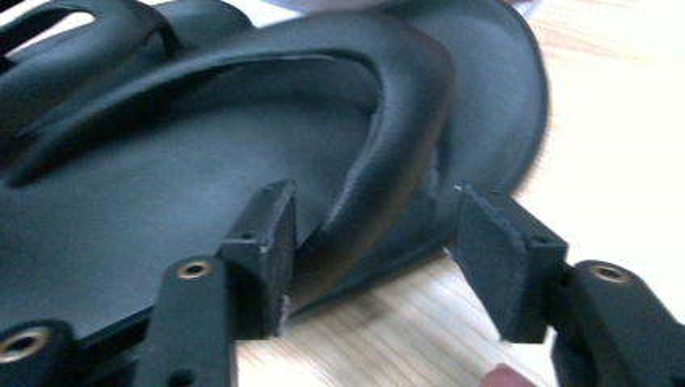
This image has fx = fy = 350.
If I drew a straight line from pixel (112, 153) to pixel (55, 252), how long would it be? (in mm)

66

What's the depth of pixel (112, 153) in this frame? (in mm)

219

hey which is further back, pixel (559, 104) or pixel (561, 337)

pixel (559, 104)

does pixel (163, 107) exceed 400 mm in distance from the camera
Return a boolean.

false

